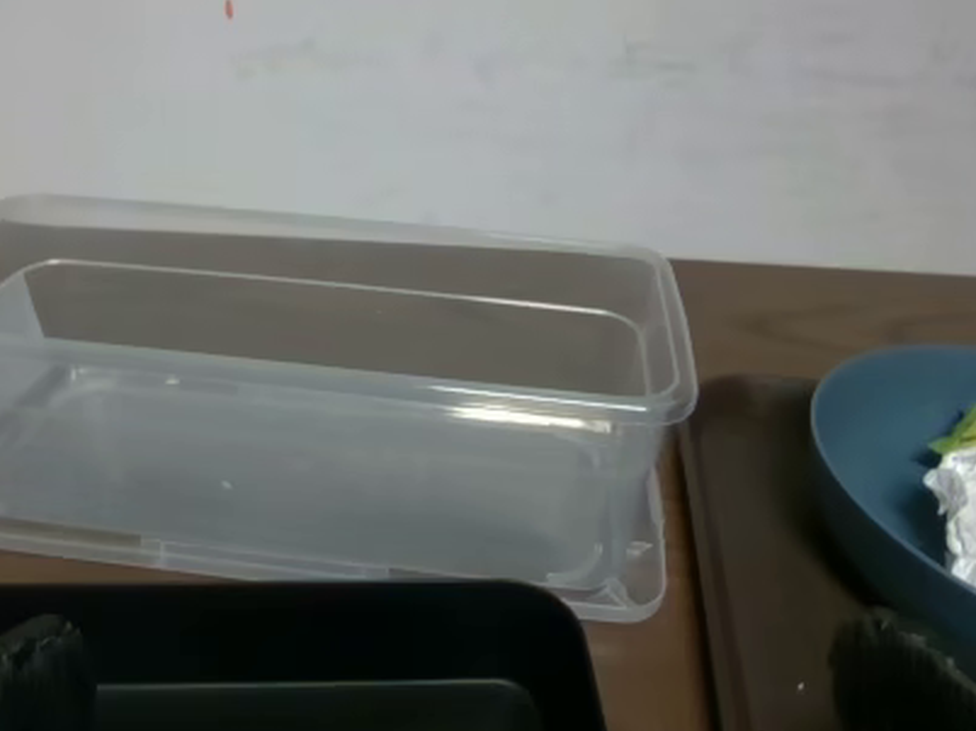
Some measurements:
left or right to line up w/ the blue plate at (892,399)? right
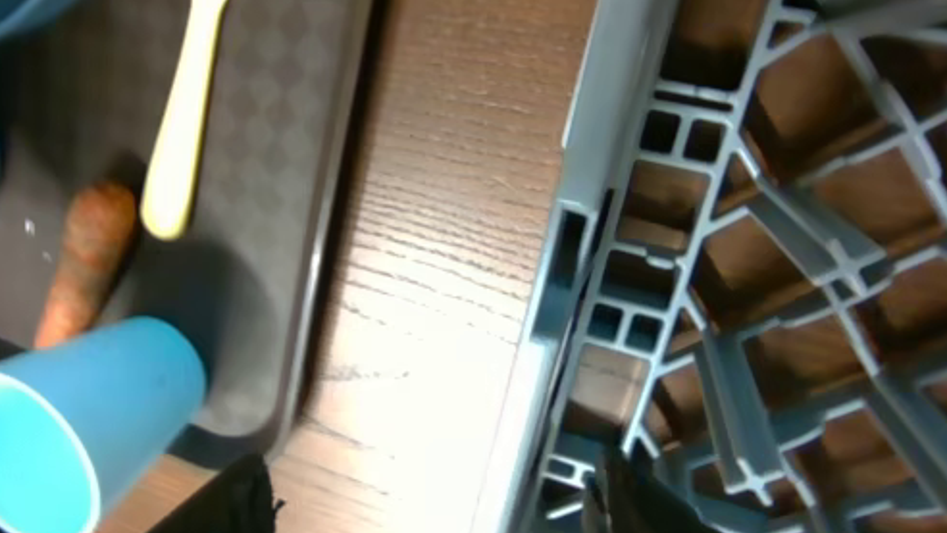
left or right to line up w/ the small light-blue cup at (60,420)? left
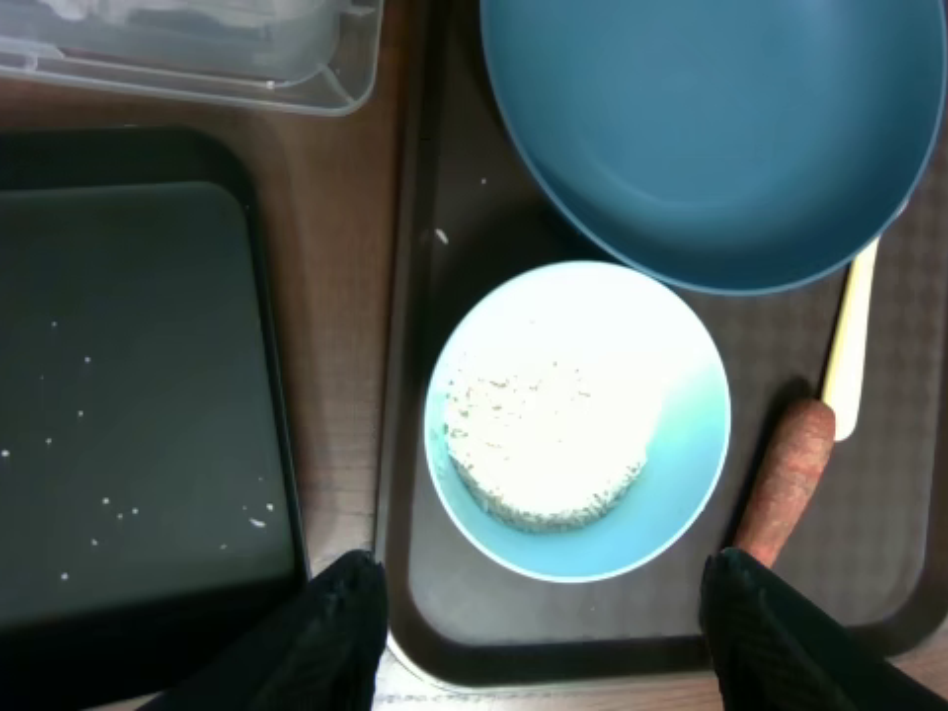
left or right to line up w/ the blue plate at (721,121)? right
